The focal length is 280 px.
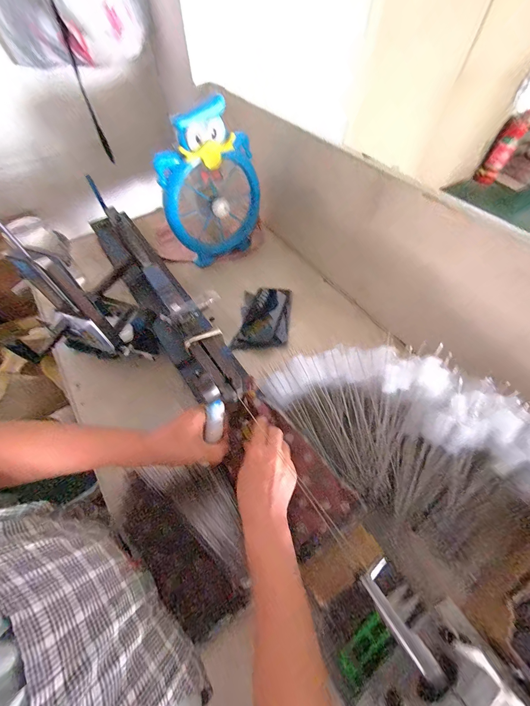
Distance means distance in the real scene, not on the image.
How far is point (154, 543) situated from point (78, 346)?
1.251 ft

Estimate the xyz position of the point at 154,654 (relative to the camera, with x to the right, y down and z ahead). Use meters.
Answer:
(-0.090, 0.245, 0.225)

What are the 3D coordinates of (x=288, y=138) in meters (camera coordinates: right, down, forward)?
(0.052, -0.472, 0.609)

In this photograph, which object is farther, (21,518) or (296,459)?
(296,459)

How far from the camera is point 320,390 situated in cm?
44.8

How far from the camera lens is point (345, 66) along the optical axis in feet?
3.871

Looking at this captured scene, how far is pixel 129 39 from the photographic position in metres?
0.716

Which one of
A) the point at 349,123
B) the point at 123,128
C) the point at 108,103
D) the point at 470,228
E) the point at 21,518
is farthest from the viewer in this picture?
the point at 349,123

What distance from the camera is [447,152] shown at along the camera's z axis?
1.867 m

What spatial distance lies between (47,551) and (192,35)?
1.028 metres

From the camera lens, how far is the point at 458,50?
4.461 ft

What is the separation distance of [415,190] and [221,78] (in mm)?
798

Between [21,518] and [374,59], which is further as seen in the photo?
[374,59]

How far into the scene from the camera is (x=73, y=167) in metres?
1.005

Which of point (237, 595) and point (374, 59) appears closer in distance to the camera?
point (237, 595)

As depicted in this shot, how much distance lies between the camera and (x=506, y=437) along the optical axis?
0.354m

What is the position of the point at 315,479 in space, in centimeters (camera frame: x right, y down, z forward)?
(7.1, 17.8, 38.9)

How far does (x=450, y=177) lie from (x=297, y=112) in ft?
5.179

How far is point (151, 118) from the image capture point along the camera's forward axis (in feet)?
3.483

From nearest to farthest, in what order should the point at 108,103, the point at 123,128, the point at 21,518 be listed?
the point at 21,518 < the point at 108,103 < the point at 123,128

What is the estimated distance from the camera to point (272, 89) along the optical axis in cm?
104.3

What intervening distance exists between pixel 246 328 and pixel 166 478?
0.321 metres

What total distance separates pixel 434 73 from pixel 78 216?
1872 mm
